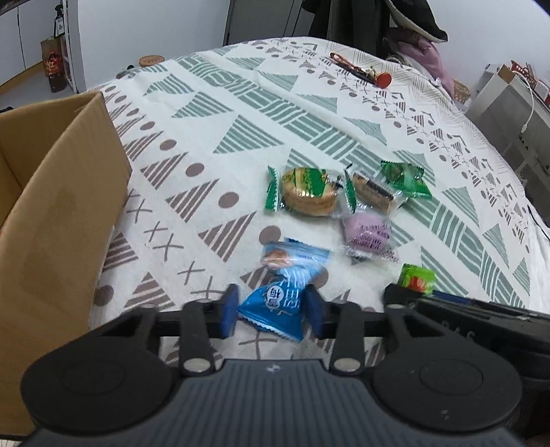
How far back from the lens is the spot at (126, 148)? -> Roughly 8.8 inches.
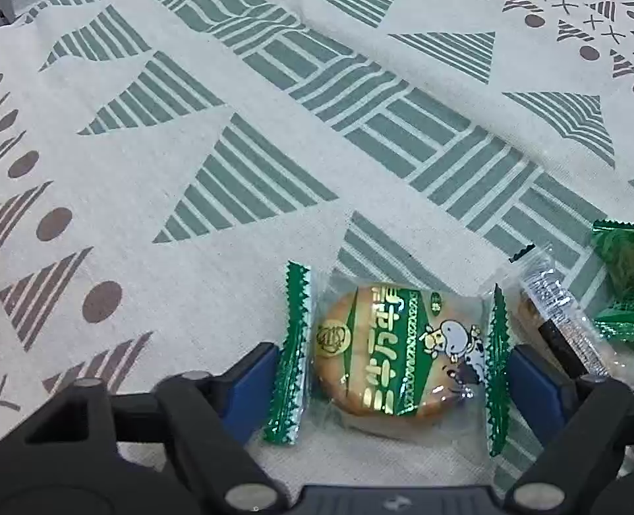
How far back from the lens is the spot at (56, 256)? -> Roughly 7.2 inches.
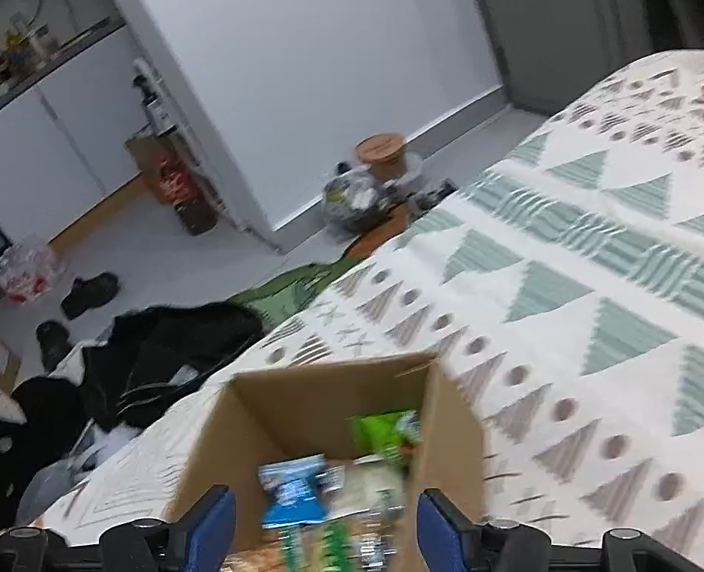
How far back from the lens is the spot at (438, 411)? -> Roughly 10.9 inches.
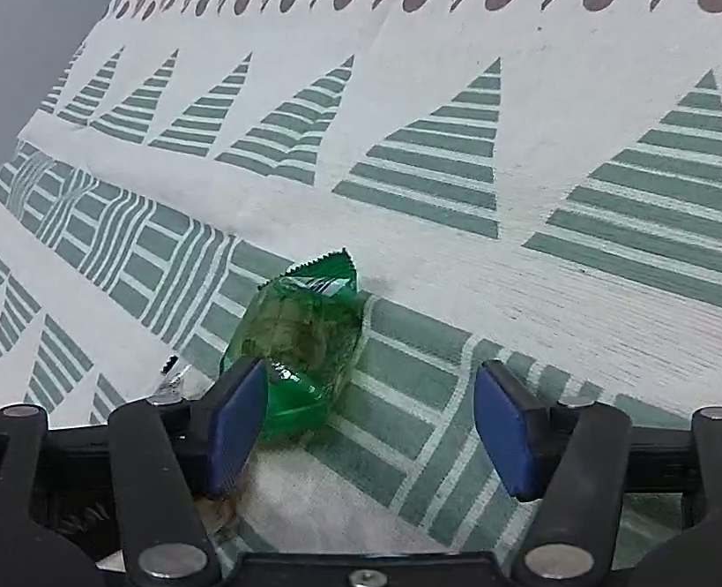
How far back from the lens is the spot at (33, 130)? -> Roughly 18.9 inches.
